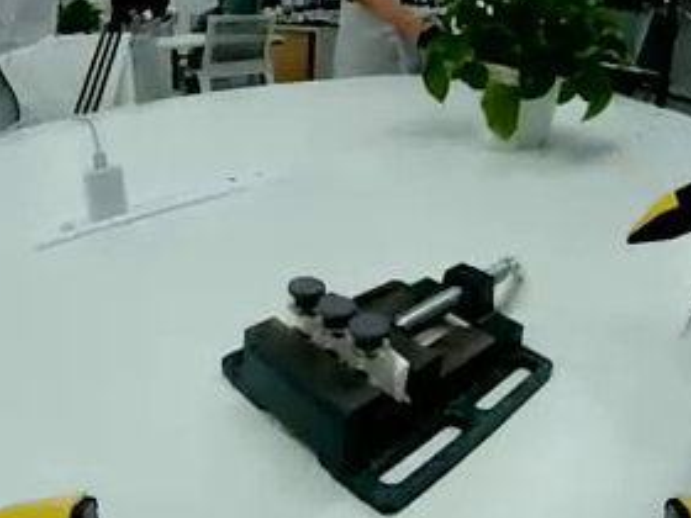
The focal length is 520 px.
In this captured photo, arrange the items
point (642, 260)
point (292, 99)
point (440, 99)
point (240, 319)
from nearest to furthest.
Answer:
point (240, 319) → point (642, 260) → point (440, 99) → point (292, 99)

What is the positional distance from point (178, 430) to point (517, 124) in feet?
2.24

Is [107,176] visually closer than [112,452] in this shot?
No

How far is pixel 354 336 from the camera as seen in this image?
0.24 m

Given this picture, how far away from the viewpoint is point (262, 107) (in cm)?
102.8

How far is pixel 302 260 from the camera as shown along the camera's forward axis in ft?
1.41

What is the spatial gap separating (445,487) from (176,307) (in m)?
0.23

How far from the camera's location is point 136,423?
254 mm

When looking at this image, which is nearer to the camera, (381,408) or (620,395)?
(381,408)

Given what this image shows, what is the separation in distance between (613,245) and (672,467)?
0.31 metres

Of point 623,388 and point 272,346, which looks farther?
point 623,388

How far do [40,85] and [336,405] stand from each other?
1.08m

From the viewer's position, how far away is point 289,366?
0.24m

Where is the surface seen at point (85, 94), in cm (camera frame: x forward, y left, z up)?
(103.8, 58.9, 37.5)

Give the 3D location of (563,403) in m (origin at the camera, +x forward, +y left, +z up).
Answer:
(0.280, -0.128, -0.084)

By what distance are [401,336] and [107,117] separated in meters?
0.93

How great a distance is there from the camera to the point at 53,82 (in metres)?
0.98

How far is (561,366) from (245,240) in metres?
0.29

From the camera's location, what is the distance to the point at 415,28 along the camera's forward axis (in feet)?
4.72

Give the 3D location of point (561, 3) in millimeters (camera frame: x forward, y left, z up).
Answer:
(687, -325, 398)

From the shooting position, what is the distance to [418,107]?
3.642 ft

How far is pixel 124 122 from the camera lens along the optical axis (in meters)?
0.90

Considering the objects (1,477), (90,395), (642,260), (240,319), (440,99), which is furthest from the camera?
(440,99)
